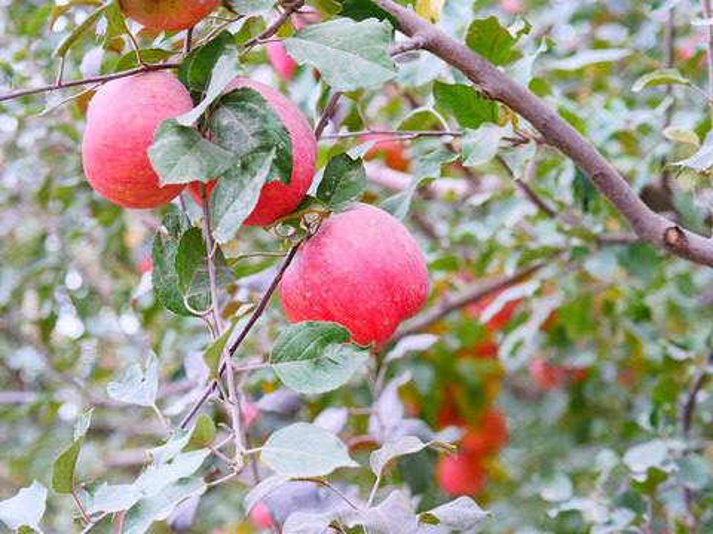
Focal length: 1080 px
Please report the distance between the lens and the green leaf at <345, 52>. about 572 mm
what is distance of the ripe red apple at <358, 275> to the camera about 615 mm
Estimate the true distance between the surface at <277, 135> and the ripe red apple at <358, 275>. about 103 mm
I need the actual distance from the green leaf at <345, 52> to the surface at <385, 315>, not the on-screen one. about 152 mm
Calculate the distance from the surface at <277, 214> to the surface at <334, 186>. about 41 mm
